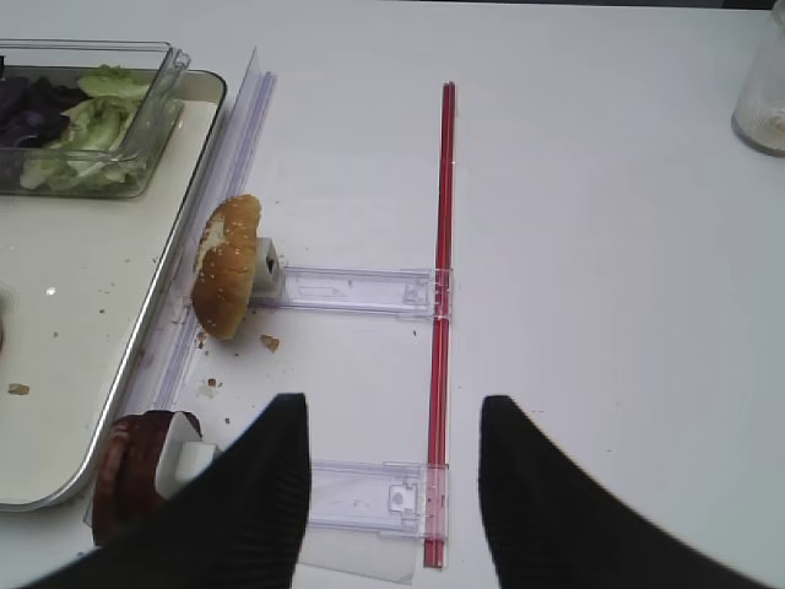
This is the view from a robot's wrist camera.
Distance the end effector must still advance to draw level with the tray at (86,264)? 29.7 centimetres
Distance the end effector must still advance to draw level with the torn-patch bun at (225,266)? 21.4 centimetres
How far left or right of the fingertips is the torn-patch bun at (225,266)? left by 9.4 centimetres
Determine the left-right offset of the tray at (86,264) from the fingertips. left by 21.4 centimetres
